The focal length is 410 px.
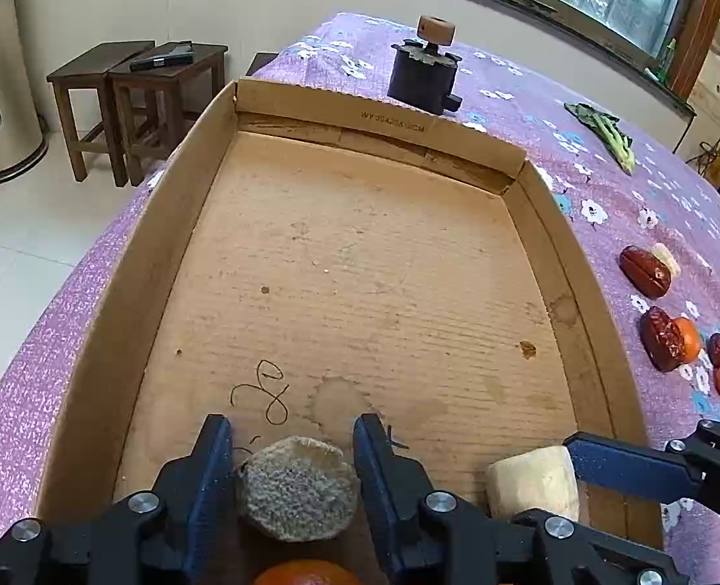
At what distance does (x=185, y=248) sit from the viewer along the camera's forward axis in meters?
0.166

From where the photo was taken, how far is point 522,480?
112 millimetres

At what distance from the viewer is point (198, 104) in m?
1.361

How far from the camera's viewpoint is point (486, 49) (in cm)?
113.0

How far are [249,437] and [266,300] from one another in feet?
0.191

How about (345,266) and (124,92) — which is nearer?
(345,266)

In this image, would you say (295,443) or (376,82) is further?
(376,82)

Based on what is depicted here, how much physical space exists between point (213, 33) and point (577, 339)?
1.491m

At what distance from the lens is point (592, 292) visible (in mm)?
189

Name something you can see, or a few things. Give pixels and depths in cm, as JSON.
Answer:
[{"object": "shallow cardboard box", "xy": [364, 121], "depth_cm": 24.1}, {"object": "wooden spool", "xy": [435, 29], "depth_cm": 30.5}, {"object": "pale white chunk", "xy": [532, 482], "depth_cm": 11.0}]

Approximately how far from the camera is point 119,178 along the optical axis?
126.5 cm

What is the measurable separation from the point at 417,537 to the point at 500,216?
0.229 m

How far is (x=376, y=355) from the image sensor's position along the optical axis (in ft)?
0.519

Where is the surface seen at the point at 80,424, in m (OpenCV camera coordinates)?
(-0.074, 0.035, 0.085)

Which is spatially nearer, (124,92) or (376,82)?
(376,82)

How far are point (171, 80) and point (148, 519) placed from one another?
1.229 meters

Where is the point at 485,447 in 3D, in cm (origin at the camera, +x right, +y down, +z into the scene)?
(5.1, 5.9, 14.6)

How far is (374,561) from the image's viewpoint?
4.26 inches
